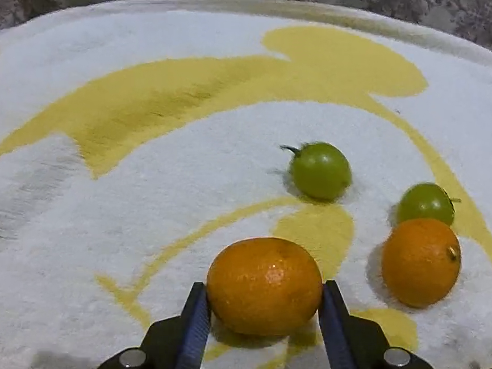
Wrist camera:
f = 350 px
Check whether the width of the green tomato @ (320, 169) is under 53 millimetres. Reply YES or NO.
YES
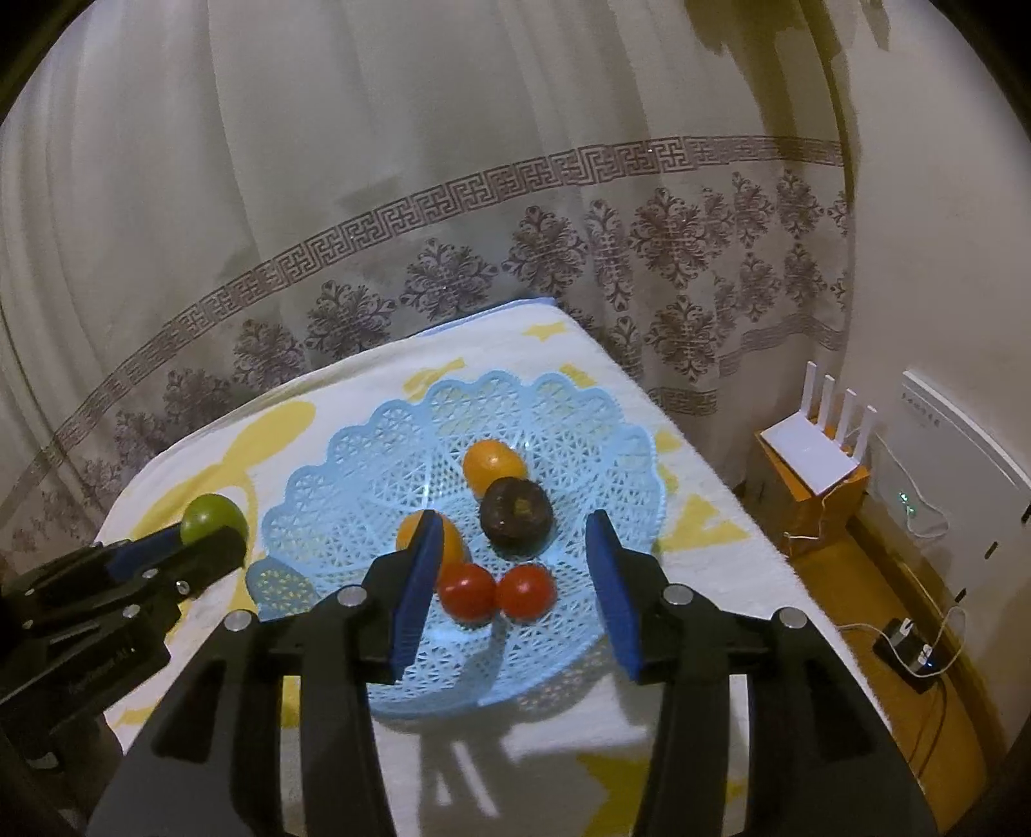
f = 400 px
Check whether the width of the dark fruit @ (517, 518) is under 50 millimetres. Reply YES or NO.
YES
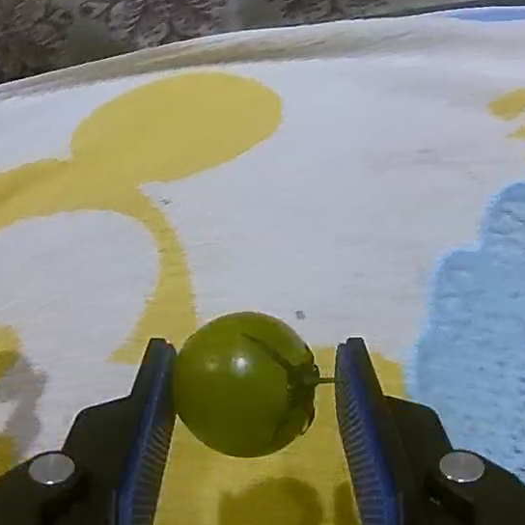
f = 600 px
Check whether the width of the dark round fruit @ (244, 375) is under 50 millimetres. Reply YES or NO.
YES
